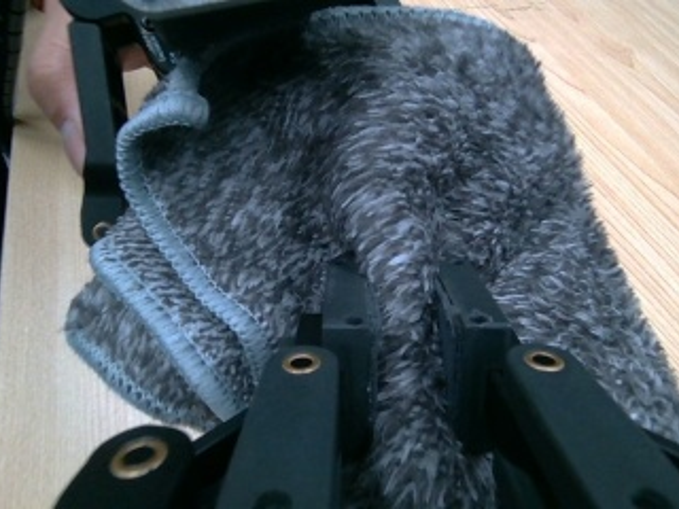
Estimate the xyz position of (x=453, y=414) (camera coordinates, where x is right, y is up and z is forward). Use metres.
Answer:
(0.019, -0.027, 0.078)

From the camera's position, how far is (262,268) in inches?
3.72

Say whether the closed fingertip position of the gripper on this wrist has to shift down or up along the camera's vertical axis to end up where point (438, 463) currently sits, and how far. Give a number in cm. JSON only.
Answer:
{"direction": "down", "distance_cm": 2.9}

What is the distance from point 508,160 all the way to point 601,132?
0.749ft

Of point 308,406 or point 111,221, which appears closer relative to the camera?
point 308,406

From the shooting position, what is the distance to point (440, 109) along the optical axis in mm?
104

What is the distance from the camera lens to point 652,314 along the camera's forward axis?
0.704 feet

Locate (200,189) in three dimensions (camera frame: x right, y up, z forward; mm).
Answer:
(-29, 14, 99)

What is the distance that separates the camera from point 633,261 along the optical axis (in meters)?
0.233

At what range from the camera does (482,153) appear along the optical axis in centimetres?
10.9

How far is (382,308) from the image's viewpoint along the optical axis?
0.087m

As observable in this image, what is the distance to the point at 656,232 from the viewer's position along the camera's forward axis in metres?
0.246

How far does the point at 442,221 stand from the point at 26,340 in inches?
6.85

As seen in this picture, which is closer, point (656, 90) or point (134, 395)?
point (134, 395)

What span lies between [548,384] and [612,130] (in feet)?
0.968

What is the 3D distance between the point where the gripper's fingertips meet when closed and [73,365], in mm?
140

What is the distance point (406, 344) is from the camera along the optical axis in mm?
85

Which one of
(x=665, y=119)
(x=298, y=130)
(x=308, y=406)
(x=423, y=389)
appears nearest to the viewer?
(x=308, y=406)

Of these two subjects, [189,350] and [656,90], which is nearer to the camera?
[189,350]

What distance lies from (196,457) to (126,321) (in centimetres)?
4.2

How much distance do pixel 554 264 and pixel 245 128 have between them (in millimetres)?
79

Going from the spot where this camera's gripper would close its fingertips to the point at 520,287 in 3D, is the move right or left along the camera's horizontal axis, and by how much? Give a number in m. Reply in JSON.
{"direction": "right", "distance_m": 0.027}

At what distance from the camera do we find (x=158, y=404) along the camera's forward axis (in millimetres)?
93

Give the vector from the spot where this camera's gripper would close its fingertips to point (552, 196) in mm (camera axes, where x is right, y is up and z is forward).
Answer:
(42, 21, 4)

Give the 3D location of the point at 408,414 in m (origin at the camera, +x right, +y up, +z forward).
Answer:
(0.012, -0.028, 0.079)

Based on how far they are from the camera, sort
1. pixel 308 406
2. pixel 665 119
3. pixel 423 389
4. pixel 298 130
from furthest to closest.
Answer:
pixel 665 119
pixel 298 130
pixel 423 389
pixel 308 406

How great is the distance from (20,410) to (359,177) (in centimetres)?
15.9
